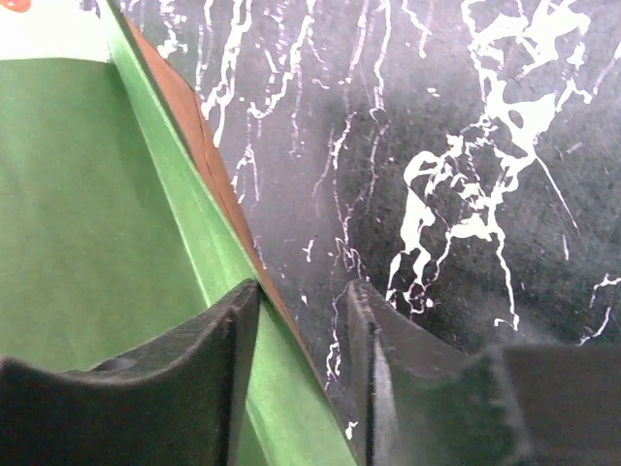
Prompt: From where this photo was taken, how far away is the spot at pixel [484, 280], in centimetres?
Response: approx. 19 centimetres

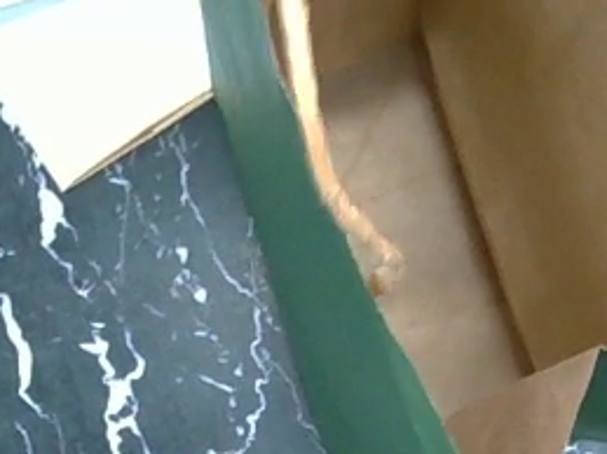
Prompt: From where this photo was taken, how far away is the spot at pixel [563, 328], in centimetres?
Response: approx. 39 centimetres

